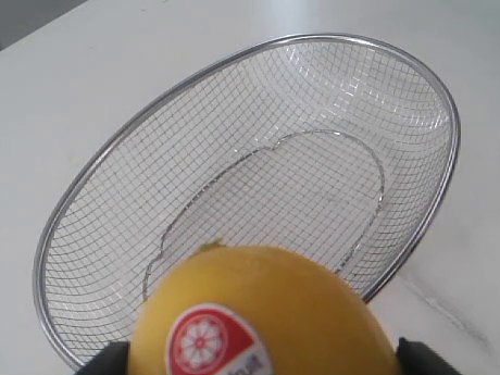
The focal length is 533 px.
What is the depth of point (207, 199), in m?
0.42
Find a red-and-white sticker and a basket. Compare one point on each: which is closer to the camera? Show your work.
Red-and-white sticker: pixel (220, 364), depth ≈ 9.2 cm
Basket: pixel (453, 142), depth ≈ 33.3 cm
Depths: 9.2 < 33.3
Closer: red-and-white sticker
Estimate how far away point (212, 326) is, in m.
0.10
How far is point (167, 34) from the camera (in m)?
0.56
